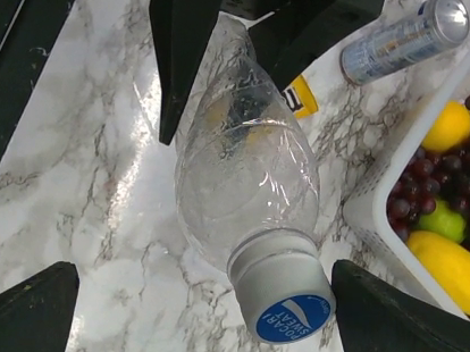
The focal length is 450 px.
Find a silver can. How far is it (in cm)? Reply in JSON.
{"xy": [437, 28], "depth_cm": 40.7}
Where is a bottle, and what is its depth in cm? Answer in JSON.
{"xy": [248, 185], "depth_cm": 16.4}
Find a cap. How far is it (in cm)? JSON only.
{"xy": [283, 293], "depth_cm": 13.5}
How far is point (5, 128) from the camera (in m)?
0.382
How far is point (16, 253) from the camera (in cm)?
38.1
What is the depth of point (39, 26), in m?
0.395
